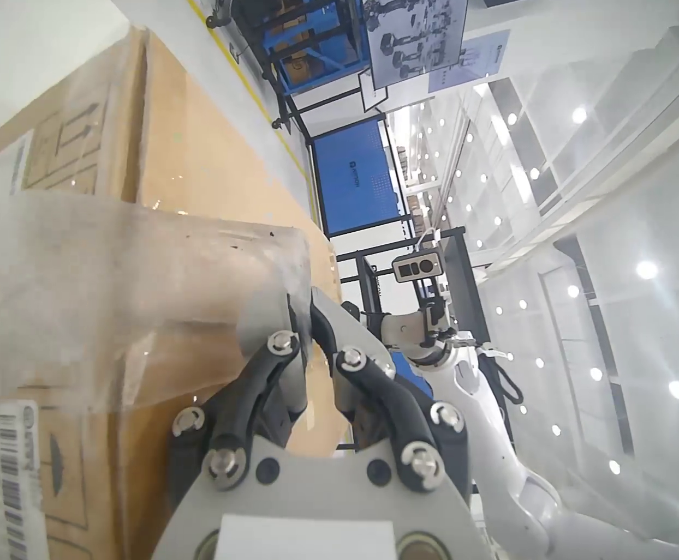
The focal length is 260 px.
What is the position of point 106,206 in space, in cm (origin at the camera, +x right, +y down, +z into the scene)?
(-7.0, -2.2, 7.2)

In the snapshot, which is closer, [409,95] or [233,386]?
[233,386]

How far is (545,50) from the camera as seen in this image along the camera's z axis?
9.140 ft

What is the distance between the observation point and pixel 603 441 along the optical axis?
363.7cm

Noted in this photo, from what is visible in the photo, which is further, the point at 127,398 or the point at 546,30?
the point at 546,30

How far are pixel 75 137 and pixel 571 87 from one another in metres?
5.241

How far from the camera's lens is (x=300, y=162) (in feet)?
10.611

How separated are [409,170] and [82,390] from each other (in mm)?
5612

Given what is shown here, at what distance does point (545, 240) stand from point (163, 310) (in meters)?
5.584

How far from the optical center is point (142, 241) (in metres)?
0.080

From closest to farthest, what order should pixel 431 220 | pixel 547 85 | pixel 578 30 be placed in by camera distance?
pixel 578 30 → pixel 547 85 → pixel 431 220

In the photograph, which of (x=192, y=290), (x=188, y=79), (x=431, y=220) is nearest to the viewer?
(x=192, y=290)

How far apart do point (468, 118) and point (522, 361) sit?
4425mm

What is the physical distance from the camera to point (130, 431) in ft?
0.215

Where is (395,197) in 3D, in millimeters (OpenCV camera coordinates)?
(682, -1012, 3246)

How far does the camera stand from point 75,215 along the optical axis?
0.067m

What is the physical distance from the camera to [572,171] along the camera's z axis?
3660mm

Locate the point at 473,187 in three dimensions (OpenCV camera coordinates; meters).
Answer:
(2.549, -1.764, 5.069)

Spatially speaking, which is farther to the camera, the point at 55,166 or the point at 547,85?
the point at 547,85

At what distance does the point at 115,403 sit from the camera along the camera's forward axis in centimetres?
6.5

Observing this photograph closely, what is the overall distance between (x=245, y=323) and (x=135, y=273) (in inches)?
1.59

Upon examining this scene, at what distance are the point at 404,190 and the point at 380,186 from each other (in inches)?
12.20

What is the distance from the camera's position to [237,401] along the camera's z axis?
71 mm
